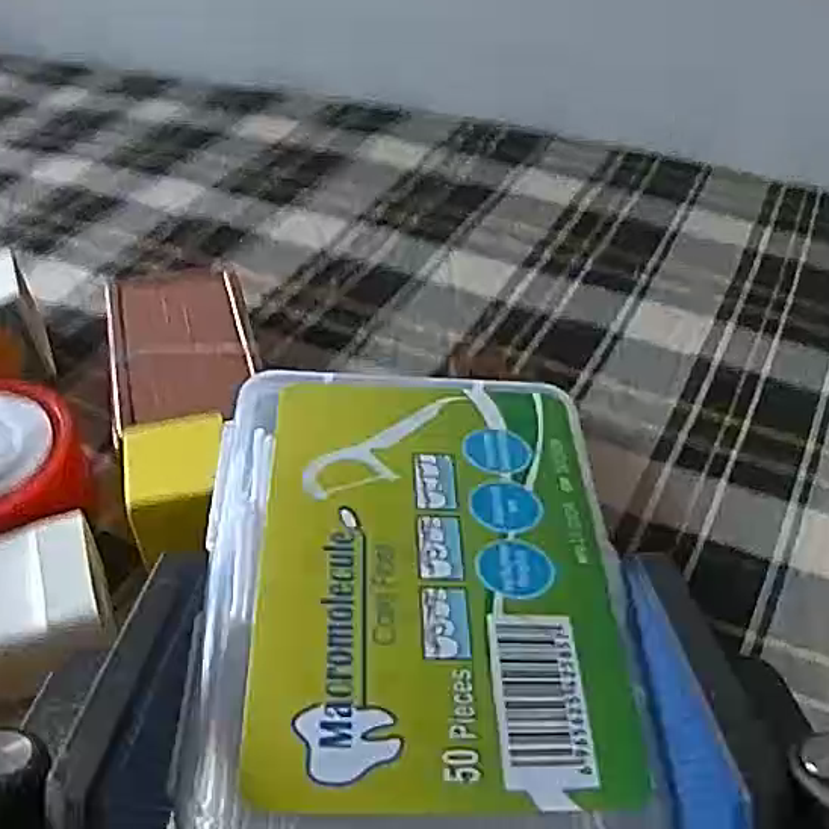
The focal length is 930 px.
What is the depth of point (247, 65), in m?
0.467
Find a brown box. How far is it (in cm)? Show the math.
Position in the image: (185, 353)
Edge pixels: (110, 357), (251, 338)
Size in pixels = sqrt((251 - 110)**2 + (357 - 338)**2) = 142 px
Real size ~ 4.1 cm
Distance from the camera = focal length * real size / size in pixels = 930 * 4.1 / 142 = 26.9 cm
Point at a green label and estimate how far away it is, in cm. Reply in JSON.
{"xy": [437, 661], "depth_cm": 9.5}
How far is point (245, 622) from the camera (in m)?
0.098
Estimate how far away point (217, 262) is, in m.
0.328
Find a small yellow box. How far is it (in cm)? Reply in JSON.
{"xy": [168, 463], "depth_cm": 20.4}
